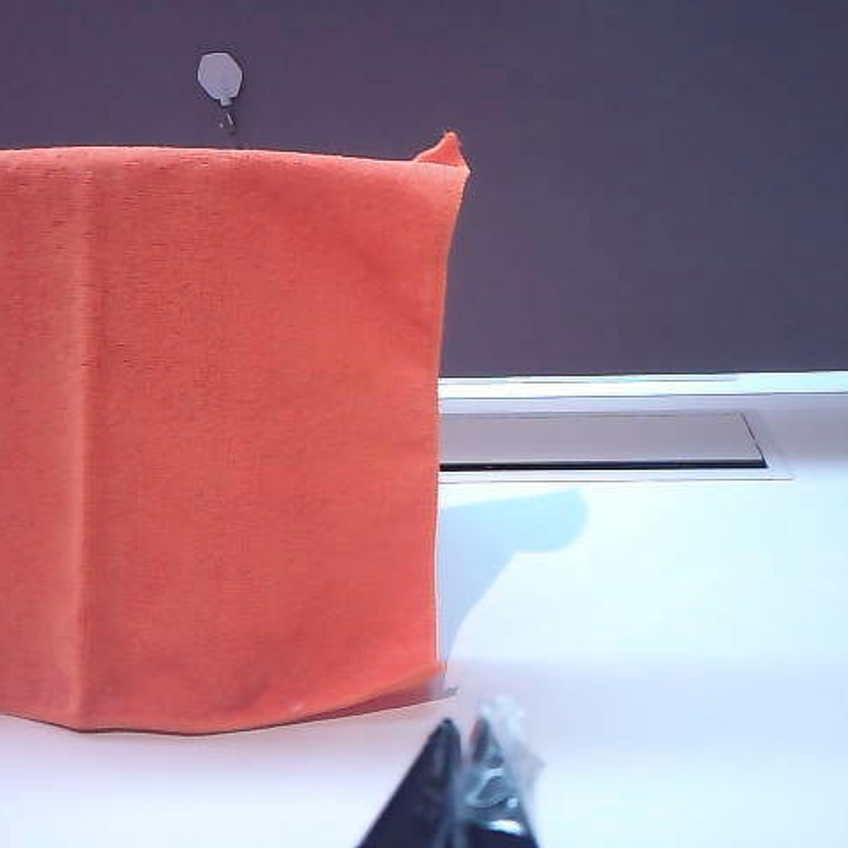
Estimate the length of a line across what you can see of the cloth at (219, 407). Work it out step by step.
Real size ≈ 23.8 cm
Edges: (219, 151), (219, 730)
Size in pixels = 730 - 151 = 579 px
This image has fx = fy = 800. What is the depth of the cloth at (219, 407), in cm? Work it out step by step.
Depth = focal length × real size / size in pixels = 800 × 23.8 / 579 = 32.9 cm
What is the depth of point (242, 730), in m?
0.338
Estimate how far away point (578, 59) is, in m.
0.553
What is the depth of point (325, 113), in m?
0.575
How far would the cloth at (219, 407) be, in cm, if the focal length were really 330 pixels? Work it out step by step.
Depth = focal length × real size / size in pixels = 330 × 23.8 / 579 = 13.6 cm
